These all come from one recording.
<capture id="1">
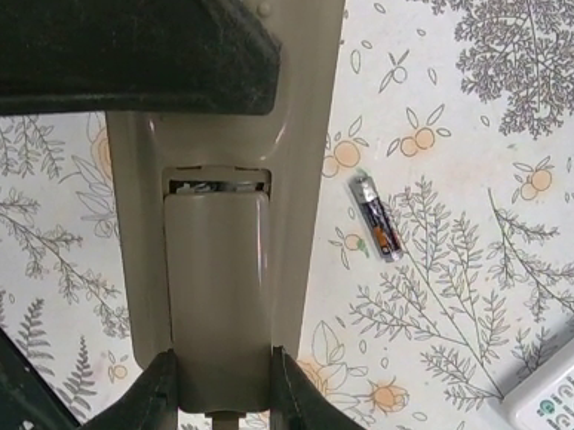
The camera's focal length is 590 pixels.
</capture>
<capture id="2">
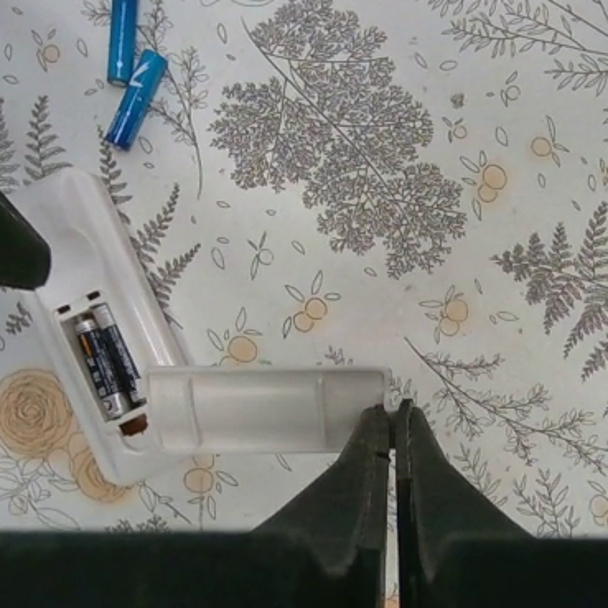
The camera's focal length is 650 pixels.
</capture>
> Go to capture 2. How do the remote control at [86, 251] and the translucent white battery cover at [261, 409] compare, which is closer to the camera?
The translucent white battery cover
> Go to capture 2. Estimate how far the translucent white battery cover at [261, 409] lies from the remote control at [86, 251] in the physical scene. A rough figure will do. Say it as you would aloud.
One hundred fifty-nine millimetres
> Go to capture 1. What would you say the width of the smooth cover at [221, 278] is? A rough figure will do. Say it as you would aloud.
Twenty-three millimetres
